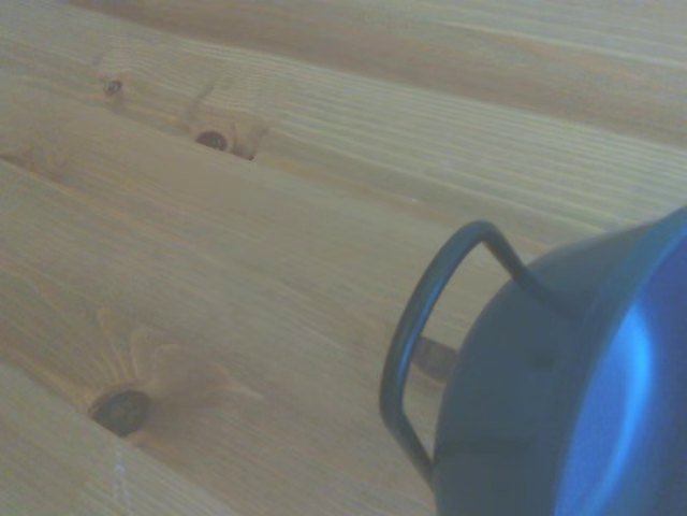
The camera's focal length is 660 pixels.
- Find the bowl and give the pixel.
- column 581, row 375
